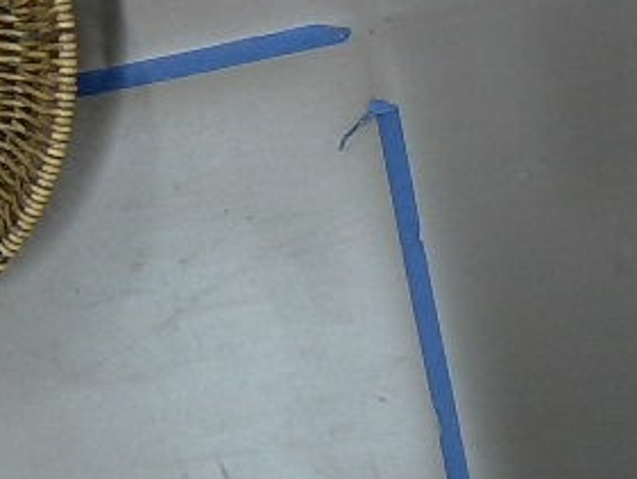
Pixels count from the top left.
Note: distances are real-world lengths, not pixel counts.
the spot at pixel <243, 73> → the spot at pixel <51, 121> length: 8.0 cm
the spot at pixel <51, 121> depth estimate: 43.6 cm
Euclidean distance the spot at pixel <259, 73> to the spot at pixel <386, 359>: 13.5 cm
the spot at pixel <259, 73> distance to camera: 45.5 cm
